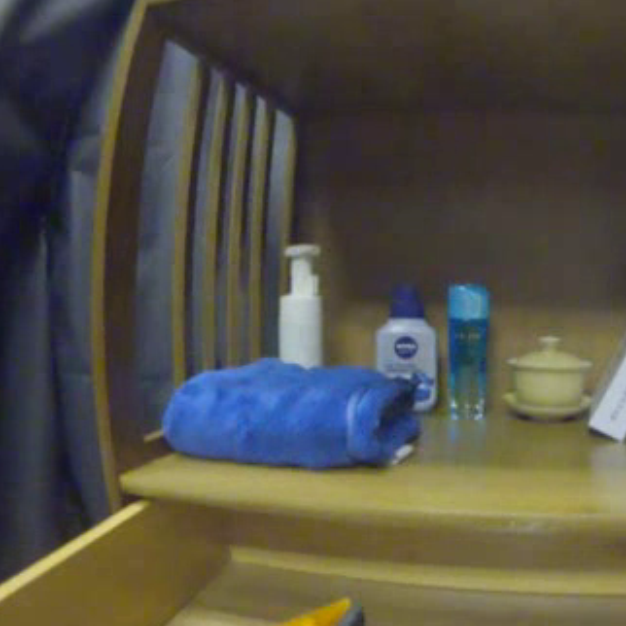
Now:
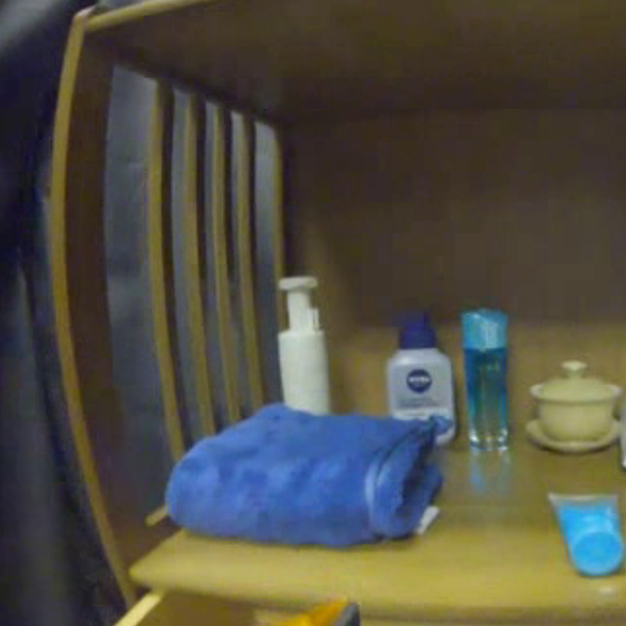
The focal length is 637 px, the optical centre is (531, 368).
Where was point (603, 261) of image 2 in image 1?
[583, 251]
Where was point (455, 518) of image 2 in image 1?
[429, 459]
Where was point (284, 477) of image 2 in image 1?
[274, 400]
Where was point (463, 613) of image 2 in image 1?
[426, 522]
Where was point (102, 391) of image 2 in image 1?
[122, 312]
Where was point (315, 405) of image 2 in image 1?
[308, 360]
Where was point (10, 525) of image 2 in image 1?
[3, 478]
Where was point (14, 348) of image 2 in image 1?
[28, 309]
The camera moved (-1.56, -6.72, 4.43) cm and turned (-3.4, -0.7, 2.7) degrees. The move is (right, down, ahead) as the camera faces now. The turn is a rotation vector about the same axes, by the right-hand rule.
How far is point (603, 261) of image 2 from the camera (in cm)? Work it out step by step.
In image 1: (583, 251)
Lens distortion: too large to triangulate
Estimated depth ~ 62.9 cm
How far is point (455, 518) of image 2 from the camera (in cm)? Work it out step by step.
In image 1: (429, 459)
Lens distortion: too large to triangulate
Estimated depth ~ 43.1 cm
